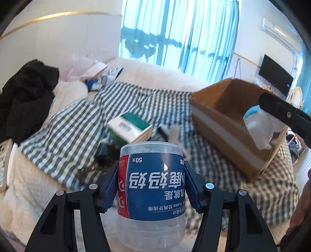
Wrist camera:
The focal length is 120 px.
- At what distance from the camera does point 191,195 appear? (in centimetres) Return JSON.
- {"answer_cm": 7.7}
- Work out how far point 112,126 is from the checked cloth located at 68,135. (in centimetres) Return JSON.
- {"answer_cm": 12.5}
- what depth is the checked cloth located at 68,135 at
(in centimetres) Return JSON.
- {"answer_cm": 25.7}
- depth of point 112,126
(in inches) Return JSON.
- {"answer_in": 11.0}
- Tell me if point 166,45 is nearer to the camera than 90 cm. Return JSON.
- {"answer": false}
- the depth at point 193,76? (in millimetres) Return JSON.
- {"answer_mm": 2099}
